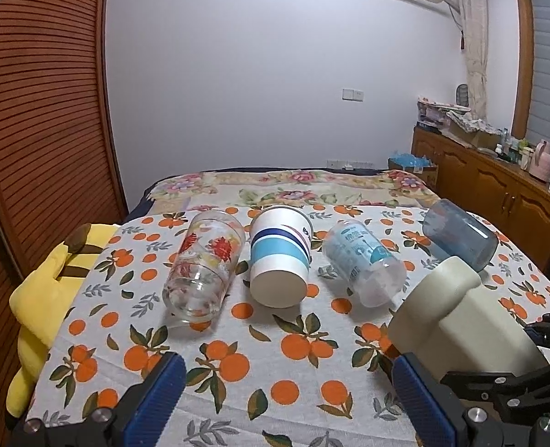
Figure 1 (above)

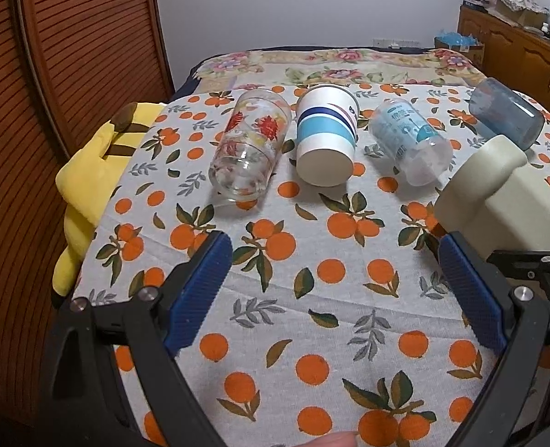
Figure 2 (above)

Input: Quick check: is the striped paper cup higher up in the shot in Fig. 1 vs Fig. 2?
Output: no
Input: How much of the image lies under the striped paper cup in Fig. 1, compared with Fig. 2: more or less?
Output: less
